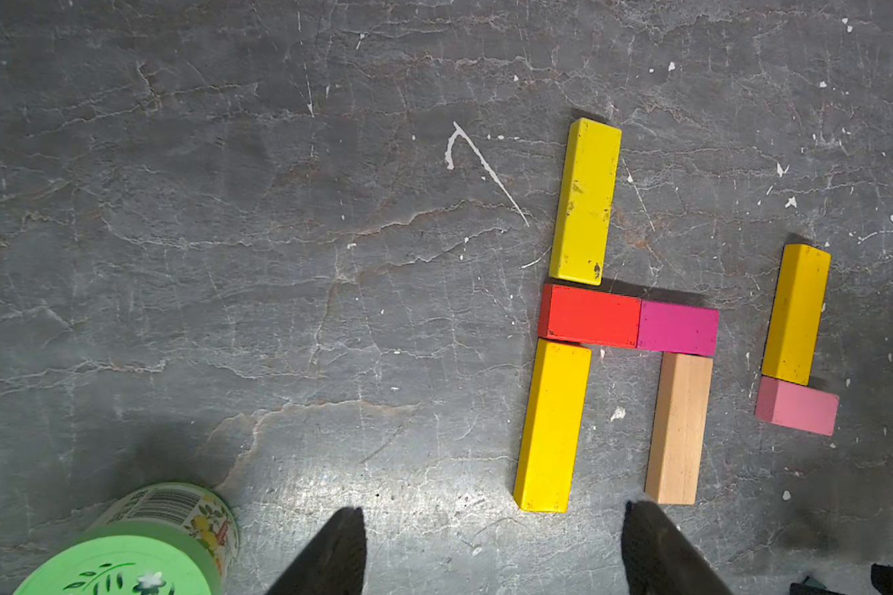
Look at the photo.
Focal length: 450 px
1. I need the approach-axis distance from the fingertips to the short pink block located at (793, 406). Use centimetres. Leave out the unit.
17.8
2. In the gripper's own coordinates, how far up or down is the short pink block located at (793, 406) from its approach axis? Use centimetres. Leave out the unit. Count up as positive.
-12.3
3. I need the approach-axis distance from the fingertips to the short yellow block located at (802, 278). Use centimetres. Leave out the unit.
21.9
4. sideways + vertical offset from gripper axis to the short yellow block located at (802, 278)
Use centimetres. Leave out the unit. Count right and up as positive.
[21.4, -5.0]
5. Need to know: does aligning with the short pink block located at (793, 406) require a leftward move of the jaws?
no
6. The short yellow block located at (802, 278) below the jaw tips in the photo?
no
